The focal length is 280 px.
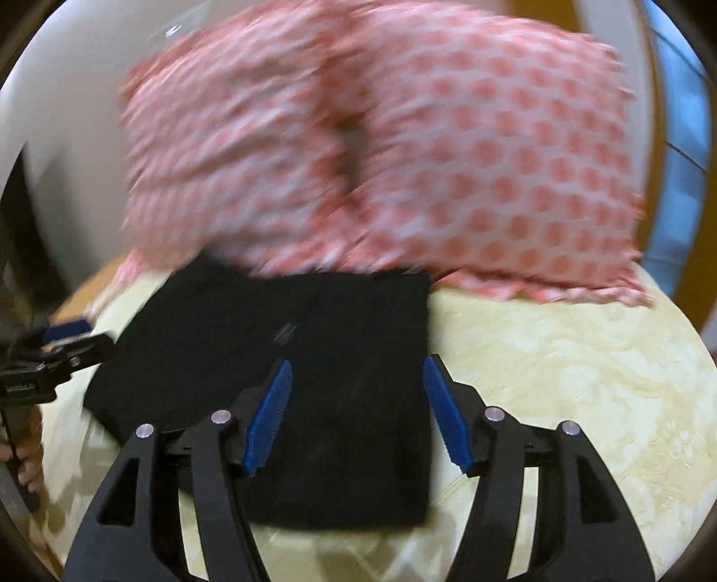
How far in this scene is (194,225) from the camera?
1.106ft

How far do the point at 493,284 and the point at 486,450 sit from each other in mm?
263

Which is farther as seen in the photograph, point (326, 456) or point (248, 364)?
point (248, 364)

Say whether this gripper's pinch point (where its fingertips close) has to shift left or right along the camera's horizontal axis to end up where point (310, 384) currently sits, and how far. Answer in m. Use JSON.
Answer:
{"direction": "left", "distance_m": 0.032}

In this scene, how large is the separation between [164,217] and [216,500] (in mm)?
431

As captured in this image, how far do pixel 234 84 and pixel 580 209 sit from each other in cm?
46.4

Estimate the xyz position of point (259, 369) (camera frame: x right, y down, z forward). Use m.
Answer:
(-0.074, 0.057, 0.194)

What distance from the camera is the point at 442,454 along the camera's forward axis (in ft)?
0.497

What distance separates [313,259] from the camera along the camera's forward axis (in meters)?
0.324

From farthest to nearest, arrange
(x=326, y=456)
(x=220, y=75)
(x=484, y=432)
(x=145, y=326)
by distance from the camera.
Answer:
(x=220, y=75) → (x=145, y=326) → (x=326, y=456) → (x=484, y=432)

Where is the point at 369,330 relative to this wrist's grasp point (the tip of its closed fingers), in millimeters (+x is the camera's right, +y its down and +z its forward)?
(7, -10, 72)

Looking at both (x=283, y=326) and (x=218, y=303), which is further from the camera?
(x=218, y=303)

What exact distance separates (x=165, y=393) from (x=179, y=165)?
1.043 ft

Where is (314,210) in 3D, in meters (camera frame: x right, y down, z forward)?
(-0.055, -0.106, 0.338)

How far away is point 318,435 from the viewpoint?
0.142 m

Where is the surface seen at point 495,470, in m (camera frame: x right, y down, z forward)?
(0.033, 0.043, 0.051)

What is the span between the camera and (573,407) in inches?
6.17

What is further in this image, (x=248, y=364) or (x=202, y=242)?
(x=202, y=242)

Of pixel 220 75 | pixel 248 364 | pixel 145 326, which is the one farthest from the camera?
pixel 220 75

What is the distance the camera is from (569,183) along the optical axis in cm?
22.0

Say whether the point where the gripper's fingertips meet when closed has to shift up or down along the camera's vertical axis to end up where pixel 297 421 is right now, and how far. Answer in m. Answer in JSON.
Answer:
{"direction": "down", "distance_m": 0.040}

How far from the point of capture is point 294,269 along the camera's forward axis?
32.1 cm

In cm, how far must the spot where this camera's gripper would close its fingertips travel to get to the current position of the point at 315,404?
5.2

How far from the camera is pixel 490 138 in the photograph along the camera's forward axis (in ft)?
0.745

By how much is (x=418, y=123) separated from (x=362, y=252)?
168 mm

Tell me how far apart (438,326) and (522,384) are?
0.320 feet

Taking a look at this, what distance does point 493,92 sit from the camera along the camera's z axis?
0.681 feet
